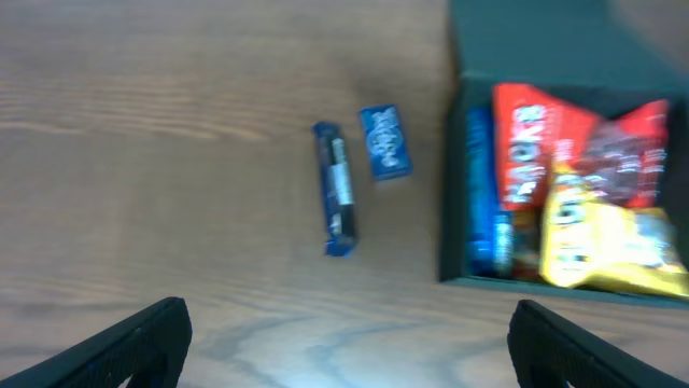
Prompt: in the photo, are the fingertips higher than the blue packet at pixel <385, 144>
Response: No.

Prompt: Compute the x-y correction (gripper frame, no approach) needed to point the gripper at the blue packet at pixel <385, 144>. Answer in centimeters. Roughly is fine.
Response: You'd move 4cm right and 4cm down.

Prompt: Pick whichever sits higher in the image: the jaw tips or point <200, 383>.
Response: In the image, the jaw tips appear higher than point <200, 383>.

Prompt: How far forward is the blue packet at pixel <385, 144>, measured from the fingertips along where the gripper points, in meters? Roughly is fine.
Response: It's 0.27m.

